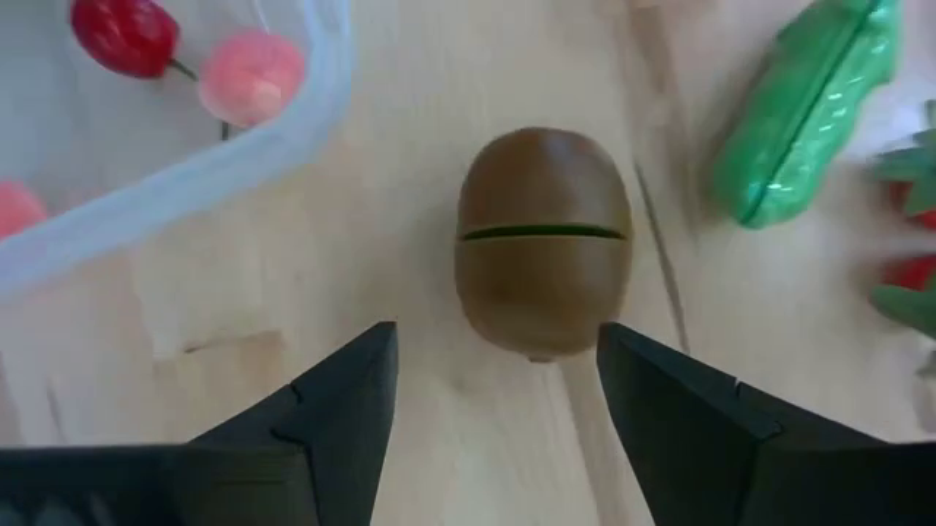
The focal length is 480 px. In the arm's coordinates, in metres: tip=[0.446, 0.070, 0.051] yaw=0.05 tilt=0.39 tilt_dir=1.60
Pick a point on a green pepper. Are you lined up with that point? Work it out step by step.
Green pepper: pixel (834, 59)
Going straight down, the gripper lands at: (506, 335)
Error right in the picture ≈ 0.102 m
Error up in the picture ≈ 0.083 m
Picture right, in the arm's axes = (cos(yaw), sin(yaw)) = (cos(0.05), sin(0.05)) = (0.999, 0.050)
Picture up, in the arm's axes = (-sin(yaw), cos(yaw)) = (-0.050, 0.999)
Move = error right * picture right + error up * picture up = 0.102 * (0.999, 0.050) + 0.083 * (-0.050, 0.999) = (0.098, 0.088) m
New position = tip + move = (0.446, 0.070) + (0.098, 0.088) = (0.544, 0.158) m
Distance to move = sqrt(0.098^2 + 0.088^2) = 0.132 m
Lined up (within 0.02 m)? 0.132 >= 0.02, so no
